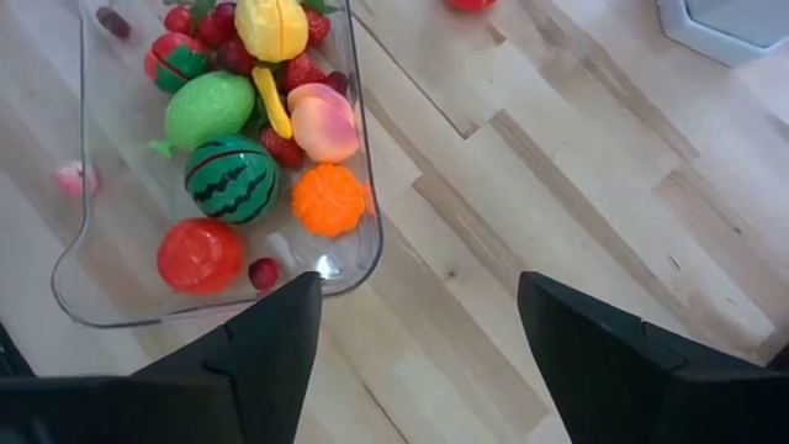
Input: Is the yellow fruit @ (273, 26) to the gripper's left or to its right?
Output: left
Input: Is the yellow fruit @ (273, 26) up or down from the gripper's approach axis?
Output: up
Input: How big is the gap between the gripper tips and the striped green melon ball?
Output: 18.7 cm
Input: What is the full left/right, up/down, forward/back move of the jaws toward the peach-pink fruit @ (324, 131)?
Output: left: 5.8 cm, up: 1.5 cm and forward: 18.8 cm
